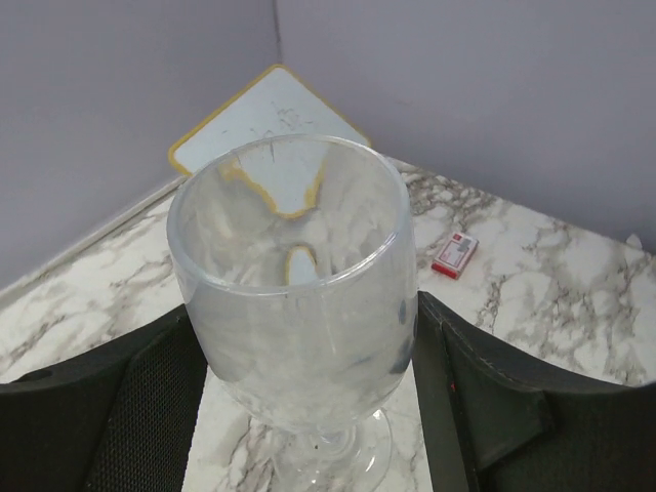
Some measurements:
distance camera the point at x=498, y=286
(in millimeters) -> Approximately 513 millimeters
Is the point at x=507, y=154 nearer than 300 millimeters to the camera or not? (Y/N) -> N
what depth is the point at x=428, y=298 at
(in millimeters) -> Approximately 134 millimeters
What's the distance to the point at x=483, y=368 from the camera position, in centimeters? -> Approximately 7.9 centimeters
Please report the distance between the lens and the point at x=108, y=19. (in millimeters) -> Approximately 504 millimeters
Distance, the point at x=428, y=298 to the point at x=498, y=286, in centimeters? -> Approximately 42.2 centimeters
